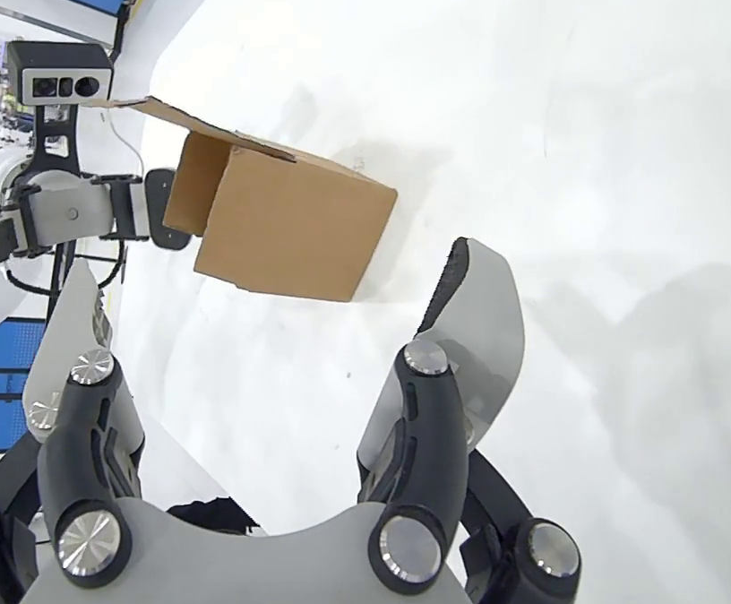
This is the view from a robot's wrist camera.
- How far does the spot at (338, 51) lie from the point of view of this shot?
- 32.6 cm
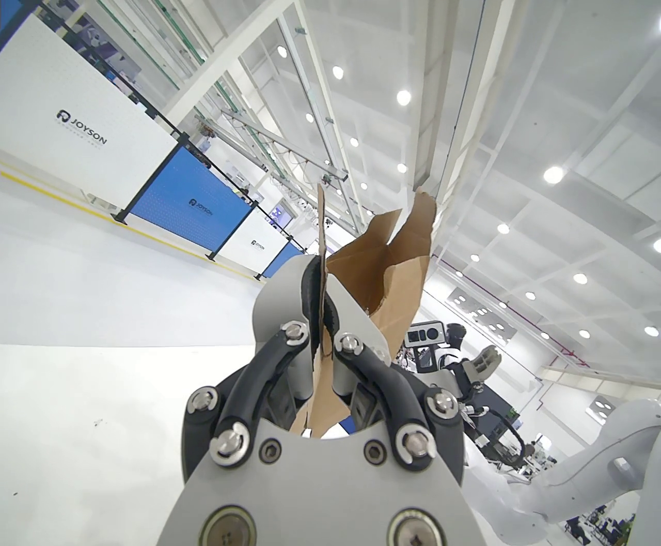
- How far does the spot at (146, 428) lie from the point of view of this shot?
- 33.7 cm
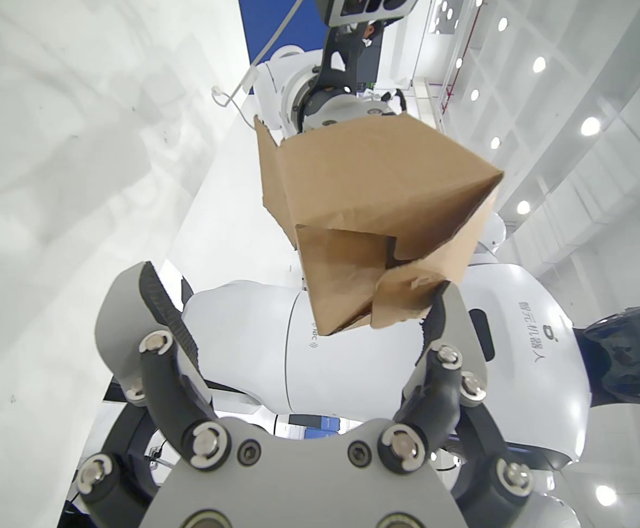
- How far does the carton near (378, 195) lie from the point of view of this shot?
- 9.0 cm
